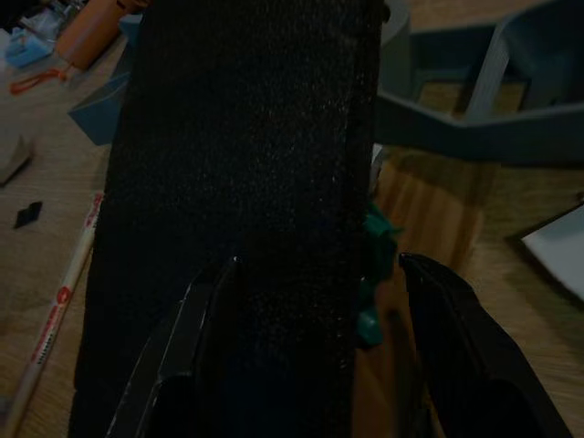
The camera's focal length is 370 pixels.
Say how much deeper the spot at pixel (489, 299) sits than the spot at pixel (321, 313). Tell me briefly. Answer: The spot at pixel (489, 299) is 28 millimetres farther back.
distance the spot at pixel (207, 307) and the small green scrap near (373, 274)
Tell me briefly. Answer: Around 65 millimetres, point to point.
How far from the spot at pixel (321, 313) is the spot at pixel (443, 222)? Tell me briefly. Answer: Straight line: 73 millimetres.
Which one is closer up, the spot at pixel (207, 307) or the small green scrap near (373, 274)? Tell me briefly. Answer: The spot at pixel (207, 307) is closest.
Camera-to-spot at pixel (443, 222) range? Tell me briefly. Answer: I'd estimate 143 millimetres.
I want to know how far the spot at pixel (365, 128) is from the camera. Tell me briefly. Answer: Looks like 103 millimetres.
